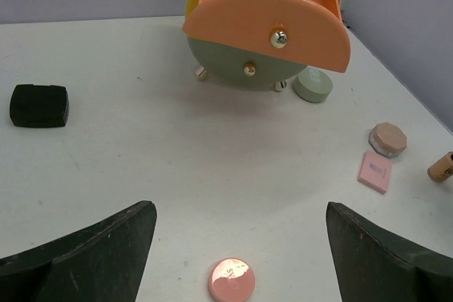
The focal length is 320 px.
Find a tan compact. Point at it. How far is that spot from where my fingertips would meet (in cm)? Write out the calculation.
Where the fingertips would meet: at (239, 209), depth ≈ 14.9 cm
Tan compact: at (387, 138), depth ≈ 58.1 cm
Forward = object depth - fingertip depth = 58.1 - 14.9 = 43.2 cm
Right of the fingertips ≈ 25.9 cm
Down from the fingertips ≈ -8.1 cm
Straight-line distance = √(forward² + right² + down²) = √(43.2² + 25.9² + (-8.1)²) = 51.0 cm
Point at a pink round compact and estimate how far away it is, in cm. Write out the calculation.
Position in the image: (232, 278)
Opposite edges: (208, 281), (254, 281)
Span in the image = 254 - 208 = 46 px
Actual span ≈ 5.5 cm
Depth = focal length × actual span / span in the image = 320 × 5.5 / 46 = 38.3 cm
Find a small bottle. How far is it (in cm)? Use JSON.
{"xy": [451, 163], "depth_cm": 55.8}
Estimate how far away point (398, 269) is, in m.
0.077
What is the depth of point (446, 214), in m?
0.555
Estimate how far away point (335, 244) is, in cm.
13.5
